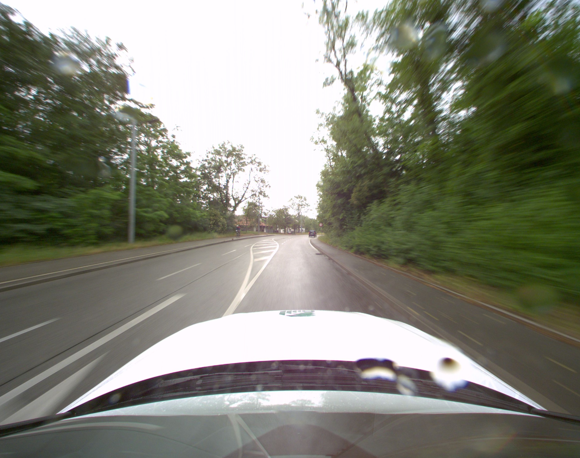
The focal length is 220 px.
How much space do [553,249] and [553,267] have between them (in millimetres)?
407

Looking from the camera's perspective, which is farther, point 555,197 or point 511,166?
point 511,166

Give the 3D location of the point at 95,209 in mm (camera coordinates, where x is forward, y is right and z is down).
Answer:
(13152, -12043, -1107)

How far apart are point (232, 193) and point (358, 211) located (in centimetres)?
3000

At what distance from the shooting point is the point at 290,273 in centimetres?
737

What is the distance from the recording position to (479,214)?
5217 mm

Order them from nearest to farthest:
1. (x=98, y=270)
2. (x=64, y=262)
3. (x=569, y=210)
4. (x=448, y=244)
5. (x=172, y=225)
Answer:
(x=569, y=210) → (x=448, y=244) → (x=98, y=270) → (x=64, y=262) → (x=172, y=225)

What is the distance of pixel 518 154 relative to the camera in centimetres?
537

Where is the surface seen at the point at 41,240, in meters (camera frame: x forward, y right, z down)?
(10.48, -12.20, 0.61)

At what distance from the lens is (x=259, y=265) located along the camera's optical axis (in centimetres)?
909

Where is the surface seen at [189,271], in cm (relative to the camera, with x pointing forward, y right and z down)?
(788, -378, 157)

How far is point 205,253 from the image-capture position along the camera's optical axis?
13.1 metres

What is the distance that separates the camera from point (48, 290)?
5310mm

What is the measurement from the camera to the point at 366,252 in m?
10.2

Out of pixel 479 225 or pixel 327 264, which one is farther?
pixel 327 264

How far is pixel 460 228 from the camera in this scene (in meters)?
5.84

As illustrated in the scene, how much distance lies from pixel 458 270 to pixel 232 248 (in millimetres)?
14433

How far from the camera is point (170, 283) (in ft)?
19.8

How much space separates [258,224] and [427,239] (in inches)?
1947

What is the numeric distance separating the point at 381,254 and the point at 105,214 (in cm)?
1502

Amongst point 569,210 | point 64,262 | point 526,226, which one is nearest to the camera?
point 569,210

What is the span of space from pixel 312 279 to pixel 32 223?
13802 millimetres

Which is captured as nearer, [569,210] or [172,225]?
[569,210]
